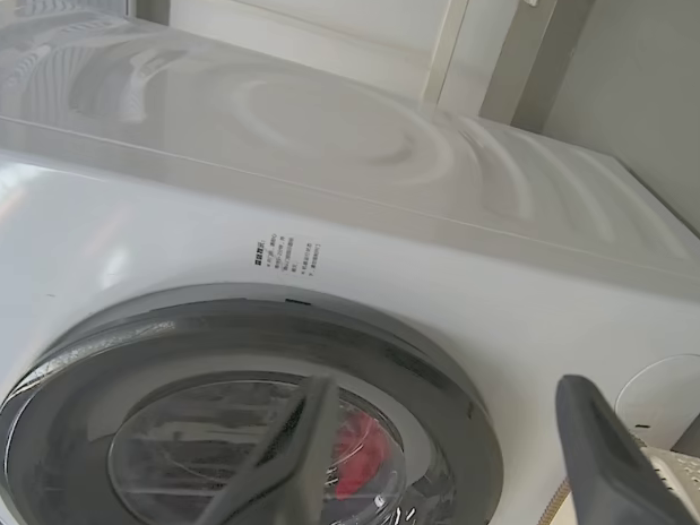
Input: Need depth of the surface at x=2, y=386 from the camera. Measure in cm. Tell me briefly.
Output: The depth is 50.0cm.
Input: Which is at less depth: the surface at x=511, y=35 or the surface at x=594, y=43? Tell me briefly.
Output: I'd say the surface at x=594, y=43.
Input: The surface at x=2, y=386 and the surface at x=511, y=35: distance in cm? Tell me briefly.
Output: My estimate is 119.3cm.
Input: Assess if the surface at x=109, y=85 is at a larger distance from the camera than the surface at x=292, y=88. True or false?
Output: false
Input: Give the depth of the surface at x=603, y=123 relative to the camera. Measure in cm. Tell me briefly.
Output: Around 95.4cm.
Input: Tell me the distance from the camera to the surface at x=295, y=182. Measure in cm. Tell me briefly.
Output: Looks like 47.4cm.
